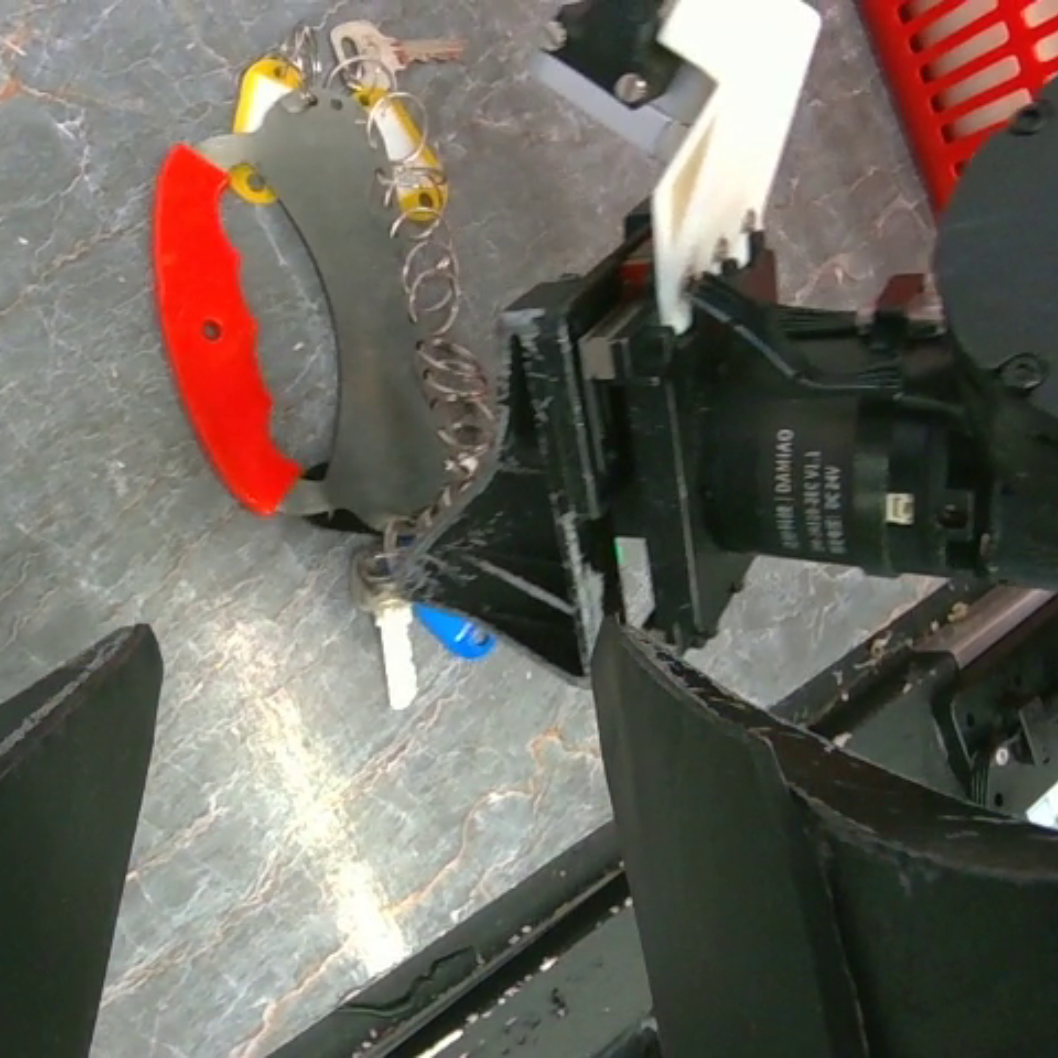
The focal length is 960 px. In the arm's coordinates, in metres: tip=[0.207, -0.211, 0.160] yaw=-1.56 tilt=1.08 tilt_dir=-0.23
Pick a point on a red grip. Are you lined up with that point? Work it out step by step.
Red grip: at (206, 320)
Where the gripper would land if lowered vertically: (171, 661)
Error right in the picture ≈ 0.005 m
Error up in the picture ≈ 0.105 m
Picture right, in the arm's axes = (cos(yaw), sin(yaw)) = (cos(-1.56), sin(-1.56)) = (0.011, -1.000)
Picture up, in the arm's axes = (-sin(yaw), cos(yaw)) = (1.000, 0.011)
Move = error right * picture right + error up * picture up = 0.005 * (0.011, -1.000) + 0.105 * (1.000, 0.011) = (0.105, -0.004) m
New position = tip + move = (0.207, -0.211) + (0.105, -0.004) = (0.312, -0.215) m
Length of the move = sqrt(0.105^2 + (-0.004)^2) = 0.105 m
Lined up (within 0.02 m)? 0.105 >= 0.02, so no
